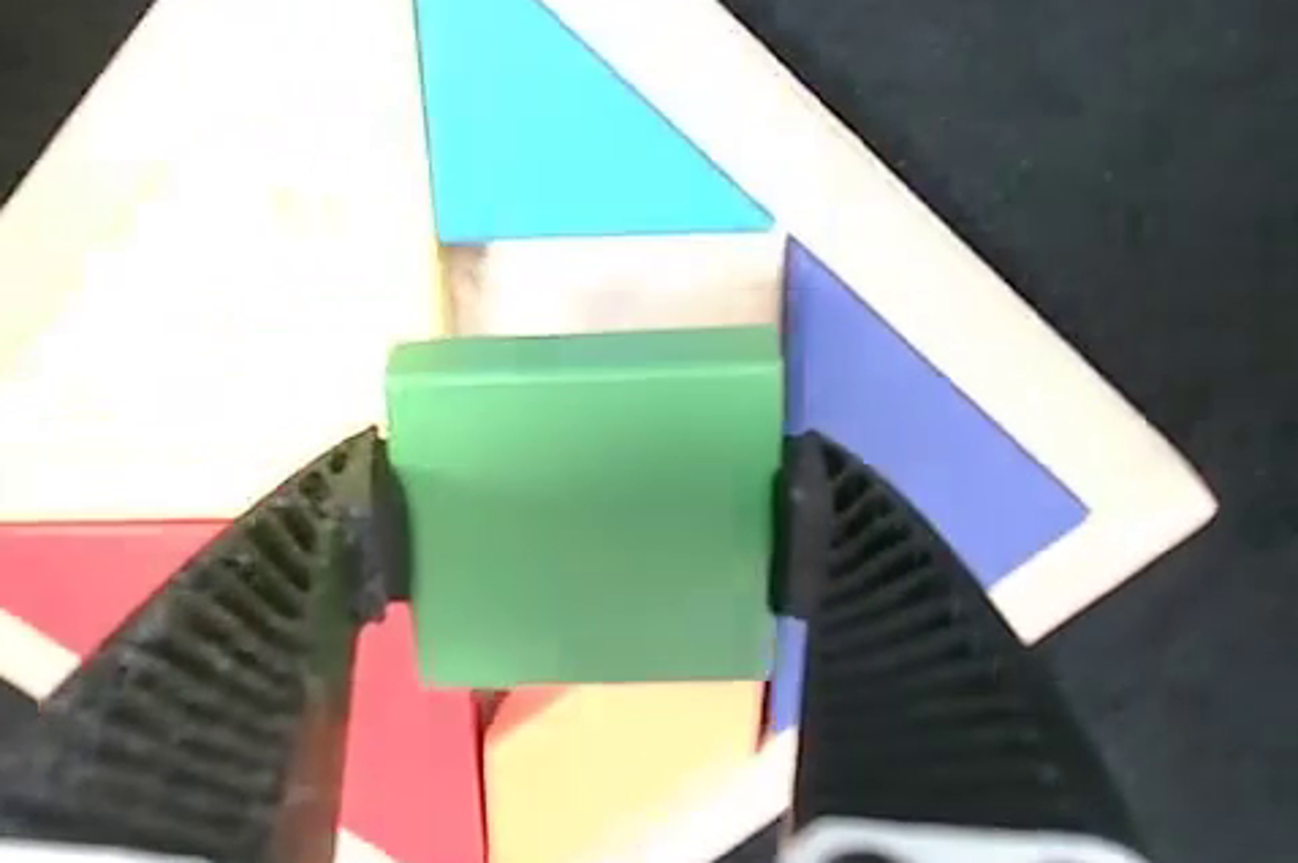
Prompt: the green square how wide
Options: 1.4 in | 2.0 in | 3.0 in | 0.9 in
Response: 1.4 in

Prompt: How far into the scene is the green square, counting from the camera?
Options: 8.8 in | 4.6 in
Response: 4.6 in

